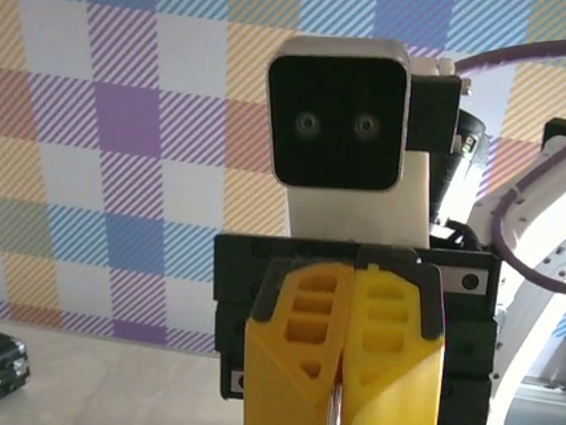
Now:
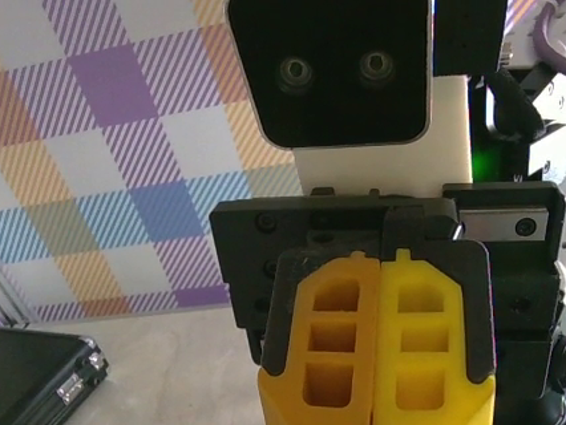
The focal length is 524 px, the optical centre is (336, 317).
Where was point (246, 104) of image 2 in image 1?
[245, 174]
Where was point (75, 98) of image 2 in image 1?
[86, 117]
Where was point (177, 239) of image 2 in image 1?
[136, 272]
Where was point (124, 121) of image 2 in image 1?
[125, 151]
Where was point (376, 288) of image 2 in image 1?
moved
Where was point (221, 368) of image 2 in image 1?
[147, 407]
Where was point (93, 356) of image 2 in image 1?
[18, 361]
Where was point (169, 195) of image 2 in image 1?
[143, 230]
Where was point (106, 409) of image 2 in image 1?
[15, 419]
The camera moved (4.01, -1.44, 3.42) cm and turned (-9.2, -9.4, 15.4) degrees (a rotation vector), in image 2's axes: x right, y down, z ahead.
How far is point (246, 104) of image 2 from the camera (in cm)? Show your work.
Same point in image 1: (245, 174)
Lens distortion: small
Without the rotation = (245, 174) rotated by (9.2, 9.4, -15.4) degrees = (281, 103)
Disparity in x = 281 − 246 = 35 px
Pixels from centre = 281 − 336 = -55 px
Depth = (focal length × move right − pixels from centre × move ahead) ÷ disparity = (524 × 4.01 − (-55) × 3.42) ÷ 35 = (2101.24 − (-188.1)) ÷ 35 = 2289.34 ÷ 35 = 65.4 cm
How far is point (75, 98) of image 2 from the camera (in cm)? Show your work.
Same point in image 1: (86, 117)
Lens distortion: small
Without the rotation = (86, 117) rotated by (9.2, 9.4, -15.4) degrees = (118, 97)
Disparity in x = 118 − 75 = 43 px
Pixels from centre = 118 − 336 = -218 px
Depth = (focal length × move right − pixels from centre × move ahead) ÷ disparity = (524 × 4.01 − (-218) × 3.42) ÷ 43 = (2101.24 − (-745.56)) ÷ 43 = 2846.8 ÷ 43 = 66.2 cm
